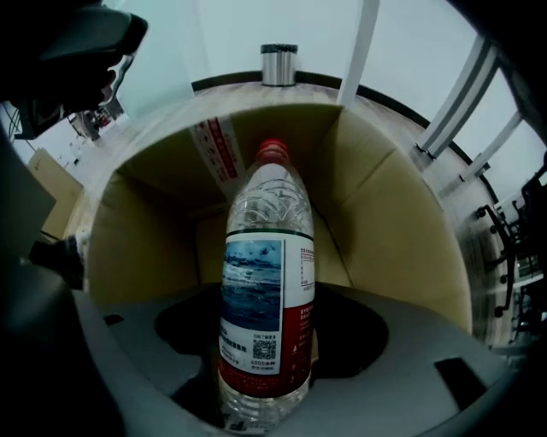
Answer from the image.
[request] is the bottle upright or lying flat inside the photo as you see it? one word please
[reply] upright
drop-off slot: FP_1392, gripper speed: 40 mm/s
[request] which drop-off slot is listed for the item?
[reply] slot FP_1392
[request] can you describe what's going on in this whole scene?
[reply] a clear plastic bottle with a red cap is held in front of the camera, with an open cardboard box behind it. dark and grey gripper parts frame the view. in the background there's a light floor, a small metallic bin, pale walls and some black chairs off to the right.
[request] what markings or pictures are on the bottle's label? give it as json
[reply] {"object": "bottle label", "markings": ["blue water picture", "qr code", "printed text", "red section"]}
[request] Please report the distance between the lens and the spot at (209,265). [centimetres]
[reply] approximately 20.0 cm
